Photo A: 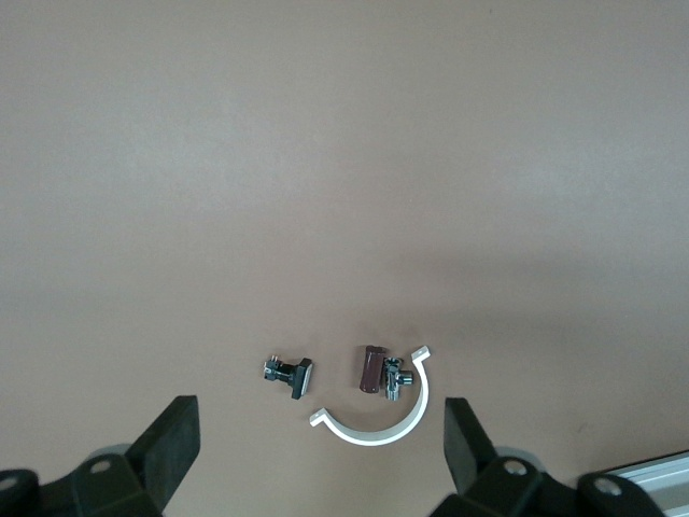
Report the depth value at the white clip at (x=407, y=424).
59.4 centimetres
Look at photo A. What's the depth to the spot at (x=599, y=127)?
55.5 centimetres
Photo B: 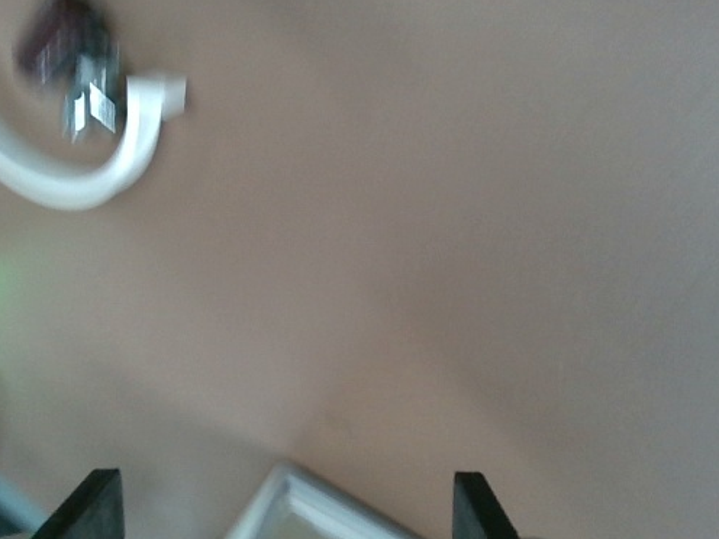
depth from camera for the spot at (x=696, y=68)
26.2 centimetres
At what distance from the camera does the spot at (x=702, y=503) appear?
38.8 centimetres
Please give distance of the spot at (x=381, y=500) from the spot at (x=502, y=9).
38.9 centimetres
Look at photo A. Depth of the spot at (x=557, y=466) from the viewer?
62.8 centimetres
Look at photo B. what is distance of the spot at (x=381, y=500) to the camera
48.3 centimetres
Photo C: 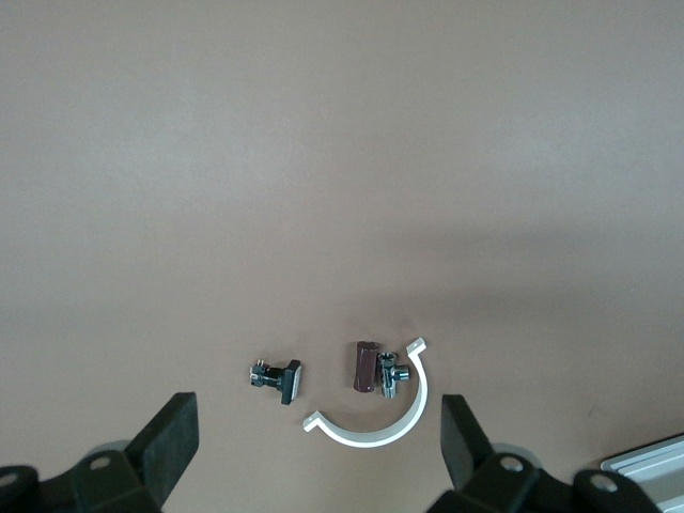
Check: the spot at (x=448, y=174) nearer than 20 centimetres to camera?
no
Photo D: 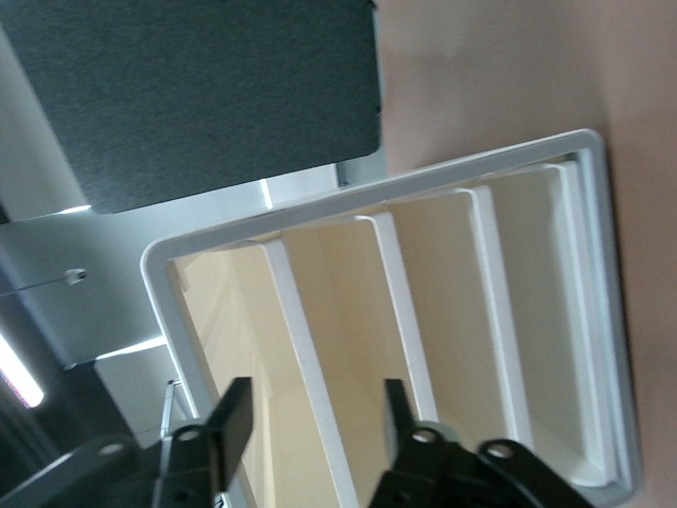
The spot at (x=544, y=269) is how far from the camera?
30.5 centimetres
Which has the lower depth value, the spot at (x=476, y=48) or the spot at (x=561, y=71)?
the spot at (x=561, y=71)
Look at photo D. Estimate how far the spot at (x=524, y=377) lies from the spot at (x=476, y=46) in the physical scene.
29.2 centimetres
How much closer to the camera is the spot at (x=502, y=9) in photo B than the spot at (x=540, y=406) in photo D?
5.8 centimetres
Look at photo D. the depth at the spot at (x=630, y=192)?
25.7 centimetres
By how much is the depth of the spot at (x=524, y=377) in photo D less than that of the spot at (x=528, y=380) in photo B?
6.6 centimetres
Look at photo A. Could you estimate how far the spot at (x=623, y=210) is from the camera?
57.2 centimetres
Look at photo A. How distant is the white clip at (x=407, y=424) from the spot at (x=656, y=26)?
62.5 centimetres
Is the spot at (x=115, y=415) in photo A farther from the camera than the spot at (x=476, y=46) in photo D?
yes
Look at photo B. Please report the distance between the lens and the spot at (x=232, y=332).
42.7 centimetres
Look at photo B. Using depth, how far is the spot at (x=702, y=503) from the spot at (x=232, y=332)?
35.0 centimetres
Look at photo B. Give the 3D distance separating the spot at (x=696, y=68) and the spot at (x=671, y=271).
10.5 centimetres
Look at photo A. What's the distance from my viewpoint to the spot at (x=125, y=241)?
57.2 centimetres
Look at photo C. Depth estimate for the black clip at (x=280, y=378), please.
53.9 centimetres
